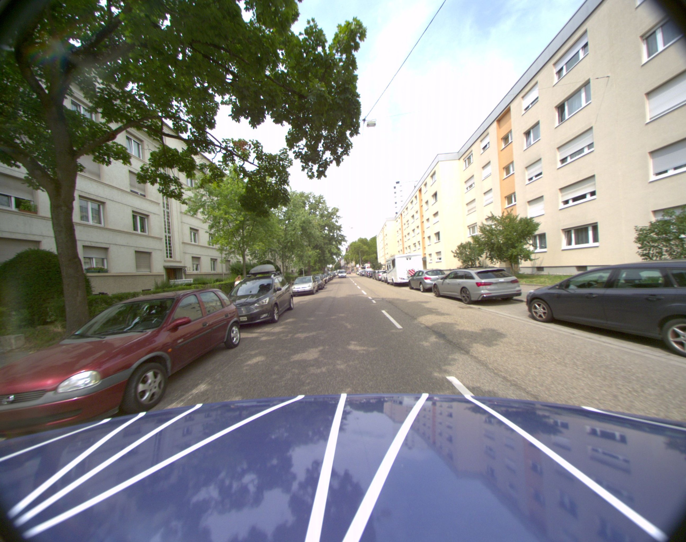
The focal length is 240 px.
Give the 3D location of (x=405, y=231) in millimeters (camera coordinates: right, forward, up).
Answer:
(14150, 55367, 9594)

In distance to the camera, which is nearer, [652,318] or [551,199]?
[652,318]

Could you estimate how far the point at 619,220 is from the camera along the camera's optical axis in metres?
12.7

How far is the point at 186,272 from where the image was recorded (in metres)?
23.7

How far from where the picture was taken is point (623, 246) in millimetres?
12606

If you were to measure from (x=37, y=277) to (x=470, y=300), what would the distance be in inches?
605

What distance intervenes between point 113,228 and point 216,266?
13684 millimetres

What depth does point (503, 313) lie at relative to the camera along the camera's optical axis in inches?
332

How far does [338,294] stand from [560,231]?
15.8 metres

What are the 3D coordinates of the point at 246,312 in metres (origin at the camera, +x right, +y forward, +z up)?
(-2.89, 7.15, -1.14)

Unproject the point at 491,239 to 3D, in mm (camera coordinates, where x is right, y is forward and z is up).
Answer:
(10162, 16662, 2364)

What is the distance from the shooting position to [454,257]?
27.2 meters

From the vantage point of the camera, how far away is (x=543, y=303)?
603 cm

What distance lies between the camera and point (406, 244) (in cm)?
5582

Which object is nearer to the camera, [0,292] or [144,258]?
[0,292]

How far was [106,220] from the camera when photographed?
16.0 m

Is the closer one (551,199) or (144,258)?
(551,199)

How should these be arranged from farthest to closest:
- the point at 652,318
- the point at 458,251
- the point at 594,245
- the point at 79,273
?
1. the point at 458,251
2. the point at 594,245
3. the point at 79,273
4. the point at 652,318

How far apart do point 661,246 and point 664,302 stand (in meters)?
11.9

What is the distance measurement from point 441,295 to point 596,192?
1122cm

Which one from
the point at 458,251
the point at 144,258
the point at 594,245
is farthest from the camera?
the point at 458,251

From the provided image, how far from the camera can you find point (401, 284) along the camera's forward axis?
74.5 ft

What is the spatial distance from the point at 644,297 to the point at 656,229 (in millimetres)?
9762
